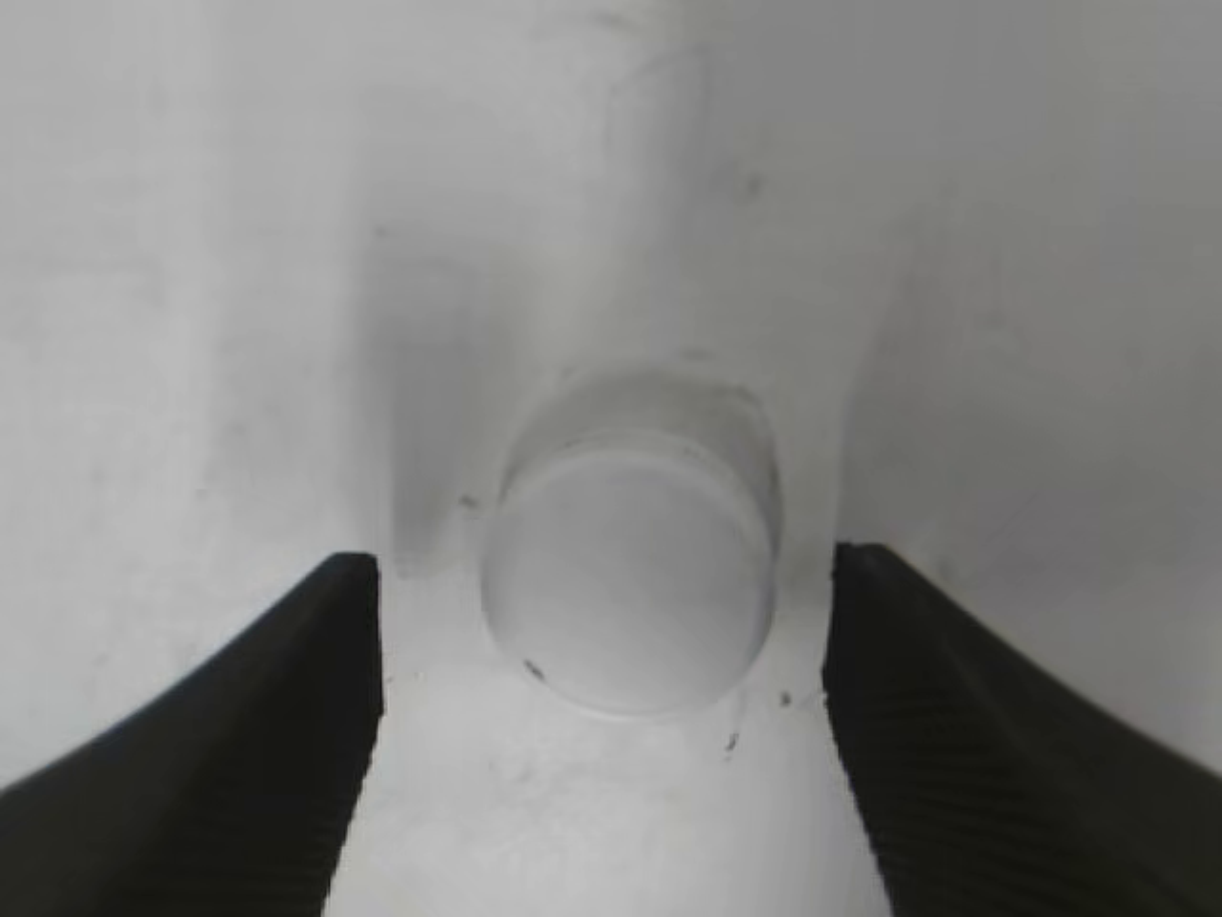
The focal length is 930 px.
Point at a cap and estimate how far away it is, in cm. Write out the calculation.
Location: (631, 575)
Opposite edges: (616, 713), (645, 372)
Span in pixels = √((645 − 616)² + (713 − 372)²) = 342 px
True span ≈ 4.6 cm
Distance from the camera = focal length × true span / span in pixels = 930 × 4.6 / 342 = 12.5 cm
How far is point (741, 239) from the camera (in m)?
0.119
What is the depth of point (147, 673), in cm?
14.7
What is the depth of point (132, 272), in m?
0.128
